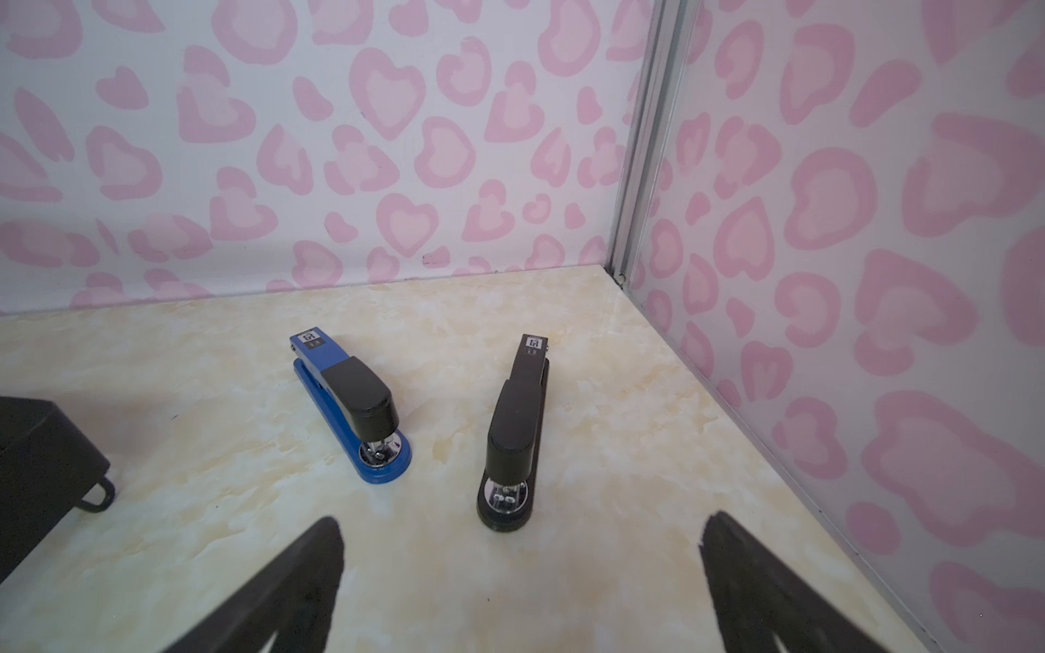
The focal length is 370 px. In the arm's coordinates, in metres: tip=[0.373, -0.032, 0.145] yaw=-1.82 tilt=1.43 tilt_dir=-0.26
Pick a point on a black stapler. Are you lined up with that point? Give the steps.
Black stapler: at (515, 431)
Spot straight below the gripper: below the image
Offset right in the image ~ 0.002 m
Offset up in the image ~ 0.094 m
Image right, in the arm's axes = (cos(yaw), sin(yaw)) = (cos(-1.82), sin(-1.82)) = (-0.247, -0.969)
Image up, in the arm's axes = (-sin(yaw), cos(yaw)) = (0.969, -0.247)
Move = offset right * image right + offset up * image up = 0.002 * (-0.247, -0.969) + 0.094 * (0.969, -0.247) = (0.091, -0.025) m
Target = tip + move = (0.373, -0.032) + (0.091, -0.025) = (0.464, -0.057) m
Distance to move = sqrt(0.091**2 + (-0.025)**2) = 0.094 m
Lined up (within 0.02 m)? 0.094 >= 0.02, so no
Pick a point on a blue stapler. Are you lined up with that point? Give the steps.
Blue stapler: at (352, 406)
Spot straight below the gripper: below the image
Offset right in the image ~ -0.099 m
Offset up in the image ~ 0.113 m
Image right, in the arm's axes = (cos(yaw), sin(yaw)) = (cos(-1.82), sin(-1.82)) = (-0.247, -0.969)
Image up, in the arm's axes = (-sin(yaw), cos(yaw)) = (0.969, -0.247)
Move = offset right * image right + offset up * image up = -0.099 * (-0.247, -0.969) + 0.113 * (0.969, -0.247) = (0.134, 0.068) m
Target = tip + move = (0.373, -0.032) + (0.134, 0.068) = (0.507, 0.036) m
Distance to move = sqrt(0.134**2 + 0.068**2) = 0.150 m
Lined up (within 0.02 m)? 0.150 >= 0.02, so no
